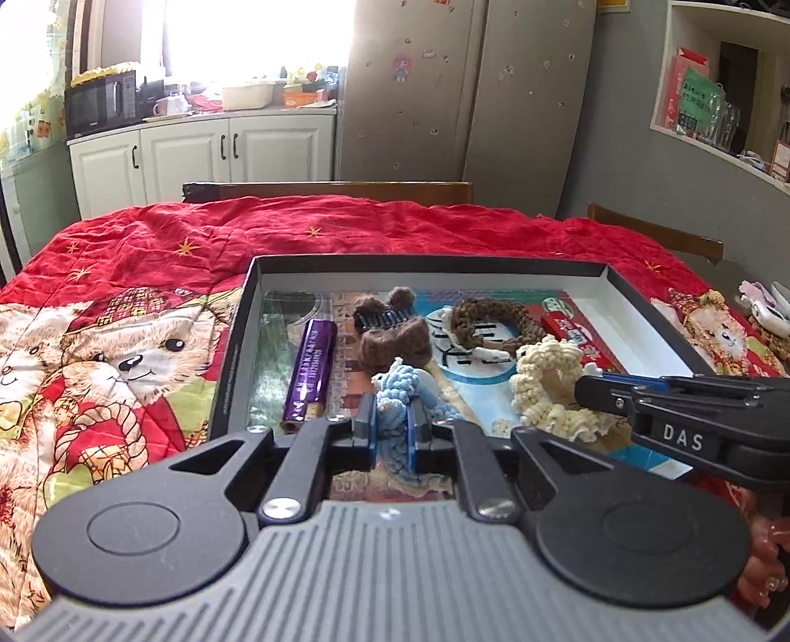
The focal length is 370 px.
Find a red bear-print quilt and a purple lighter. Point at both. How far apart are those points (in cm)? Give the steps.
Red bear-print quilt: pixel (148, 277), depth ≈ 28.2 cm
Purple lighter: pixel (311, 376), depth ≈ 19.6 cm
Gap in the image plane ≈ 19.0 cm
Depth gap = 28.2 − 19.6 = 8.6 cm
Straight-line distance = √(gap in the image plane² + depth gap²) = √(19.0² + 8.6²) = 20.9 cm
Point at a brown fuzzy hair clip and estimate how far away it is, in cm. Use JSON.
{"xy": [390, 331], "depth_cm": 21.0}
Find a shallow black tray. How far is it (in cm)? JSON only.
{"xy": [430, 264], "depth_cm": 28.2}
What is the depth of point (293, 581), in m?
0.041
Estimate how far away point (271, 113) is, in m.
1.331
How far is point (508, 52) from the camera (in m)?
1.005
